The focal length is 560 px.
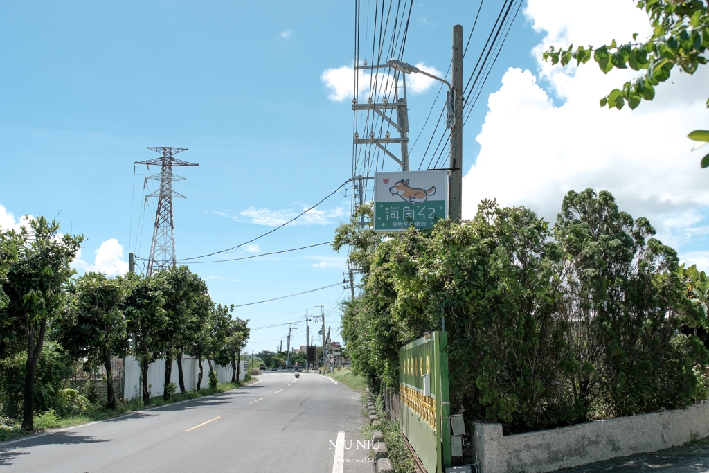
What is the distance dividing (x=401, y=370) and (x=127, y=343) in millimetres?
14643

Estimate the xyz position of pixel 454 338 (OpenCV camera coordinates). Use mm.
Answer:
(1352, 1384, 7504)

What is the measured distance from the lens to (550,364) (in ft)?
22.9

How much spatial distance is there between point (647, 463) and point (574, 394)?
1120mm

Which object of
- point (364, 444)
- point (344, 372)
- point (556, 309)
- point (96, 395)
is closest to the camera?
point (556, 309)

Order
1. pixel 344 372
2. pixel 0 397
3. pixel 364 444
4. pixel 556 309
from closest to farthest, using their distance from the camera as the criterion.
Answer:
pixel 556 309
pixel 364 444
pixel 0 397
pixel 344 372

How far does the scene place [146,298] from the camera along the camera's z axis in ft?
74.7

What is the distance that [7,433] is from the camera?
43.0 feet

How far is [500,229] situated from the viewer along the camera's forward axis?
709 cm

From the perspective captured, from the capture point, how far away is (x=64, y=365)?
18.3 metres

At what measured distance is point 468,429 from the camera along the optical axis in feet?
22.8

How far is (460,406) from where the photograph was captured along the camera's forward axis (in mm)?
7133

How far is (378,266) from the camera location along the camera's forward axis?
10273mm

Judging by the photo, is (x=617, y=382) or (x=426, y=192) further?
(x=426, y=192)

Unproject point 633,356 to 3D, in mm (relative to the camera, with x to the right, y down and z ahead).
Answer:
(3857, 1658, 7688)

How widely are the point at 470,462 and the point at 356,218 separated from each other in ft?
38.2

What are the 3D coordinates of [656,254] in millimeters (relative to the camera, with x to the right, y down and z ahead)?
(4203, 251, 7742)

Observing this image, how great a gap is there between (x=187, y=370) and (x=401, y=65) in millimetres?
33503

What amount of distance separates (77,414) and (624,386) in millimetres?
16947

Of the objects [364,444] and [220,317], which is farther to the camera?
[220,317]

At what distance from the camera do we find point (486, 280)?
7.00 metres

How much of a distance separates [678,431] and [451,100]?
6.44m

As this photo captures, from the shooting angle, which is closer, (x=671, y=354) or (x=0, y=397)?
(x=671, y=354)
